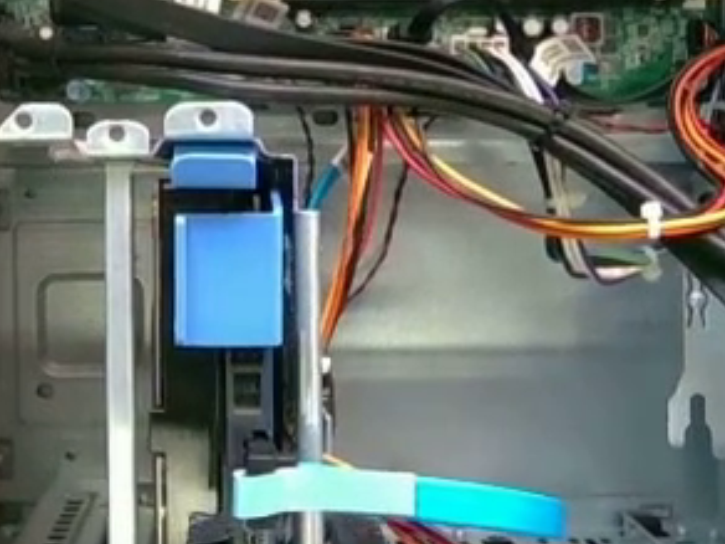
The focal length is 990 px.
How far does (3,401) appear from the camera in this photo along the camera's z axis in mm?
337

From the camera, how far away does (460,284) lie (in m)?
0.359

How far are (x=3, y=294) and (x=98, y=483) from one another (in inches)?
2.88

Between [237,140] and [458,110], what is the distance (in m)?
0.103

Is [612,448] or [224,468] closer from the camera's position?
[224,468]

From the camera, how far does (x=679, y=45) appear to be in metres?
0.344

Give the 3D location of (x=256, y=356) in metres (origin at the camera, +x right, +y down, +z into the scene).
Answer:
(-0.021, 0.017, 0.198)

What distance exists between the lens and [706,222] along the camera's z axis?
0.857ft

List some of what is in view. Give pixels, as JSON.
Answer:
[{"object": "light-blue cable", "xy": [403, 498]}]

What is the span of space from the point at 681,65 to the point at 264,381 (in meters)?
0.212

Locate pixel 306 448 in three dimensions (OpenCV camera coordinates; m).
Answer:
(-0.012, 0.036, 0.207)

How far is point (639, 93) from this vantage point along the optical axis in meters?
0.329

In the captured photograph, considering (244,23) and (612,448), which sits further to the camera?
(612,448)

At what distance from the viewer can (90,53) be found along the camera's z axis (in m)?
0.261

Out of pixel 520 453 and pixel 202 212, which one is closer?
pixel 202 212

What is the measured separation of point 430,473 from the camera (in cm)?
36.3

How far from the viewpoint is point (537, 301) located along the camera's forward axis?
0.364 metres
